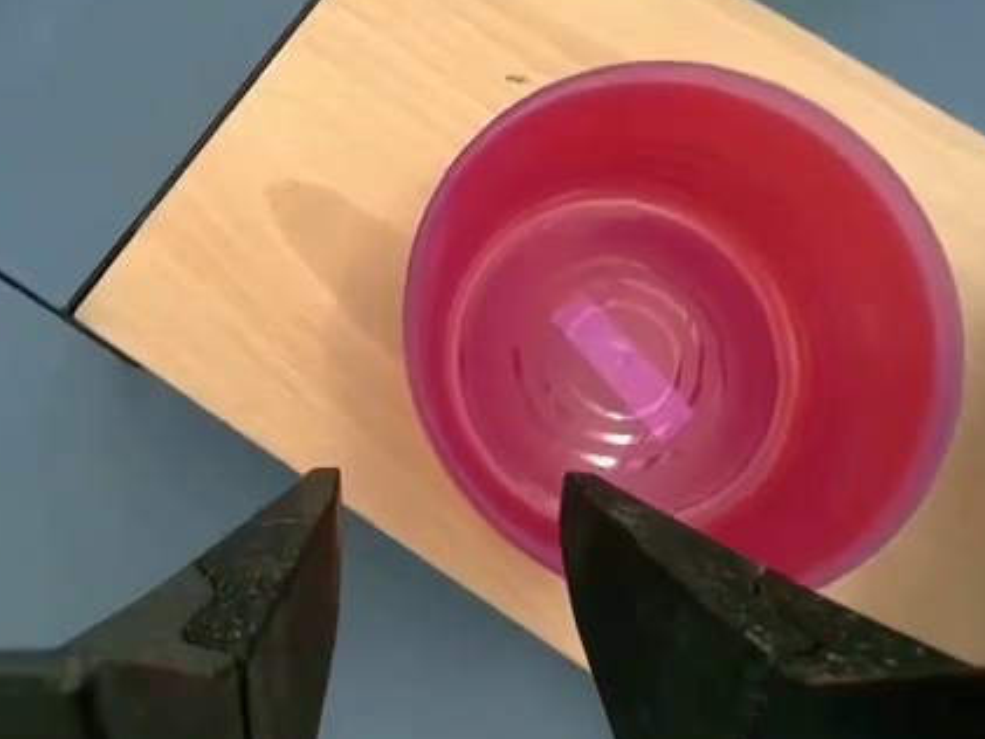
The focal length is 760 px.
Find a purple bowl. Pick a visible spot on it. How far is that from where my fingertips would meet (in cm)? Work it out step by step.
Where the fingertips would meet: pixel (455, 501), depth ≈ 10.9 cm
Purple bowl: pixel (682, 321), depth ≈ 20.3 cm
Ahead = object depth − fingertip depth = 20.3 − 10.9 = 9.4 cm
Right of the fingertips ≈ 7.0 cm
Down from the fingertips ≈ -3.2 cm
Straight-line distance = √(ahead² + right² + down²) = √(9.4² + 7.0² + (-3.2)²) = 12.1 cm
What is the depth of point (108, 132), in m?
0.267
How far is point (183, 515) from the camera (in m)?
0.244
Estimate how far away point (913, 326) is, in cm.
16.8
